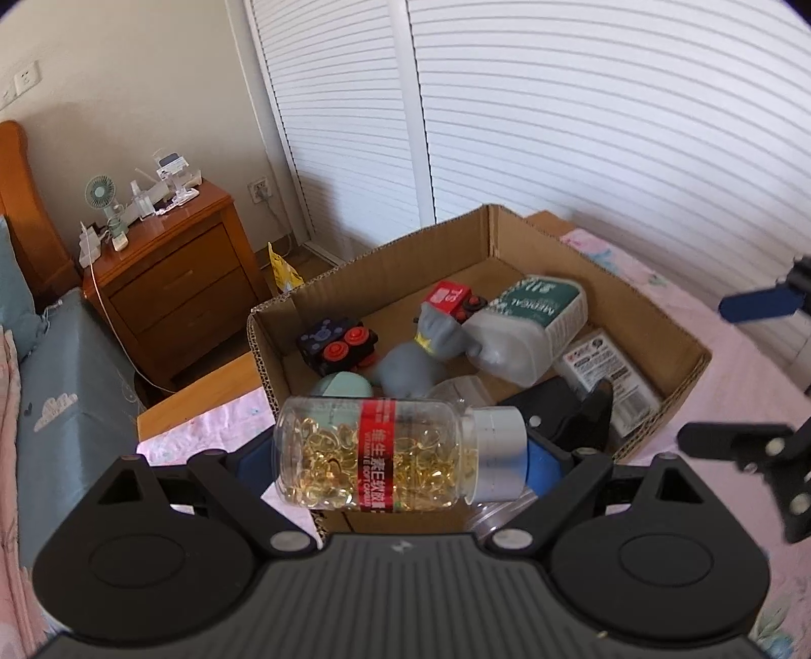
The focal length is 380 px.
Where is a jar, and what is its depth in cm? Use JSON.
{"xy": [347, 454], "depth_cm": 11.5}
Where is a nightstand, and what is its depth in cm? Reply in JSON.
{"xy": [181, 289], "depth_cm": 88.7}
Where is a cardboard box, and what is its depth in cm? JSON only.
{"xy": [488, 248], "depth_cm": 37.4}
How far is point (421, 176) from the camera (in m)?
0.737
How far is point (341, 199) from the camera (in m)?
1.127
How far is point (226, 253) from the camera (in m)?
0.935
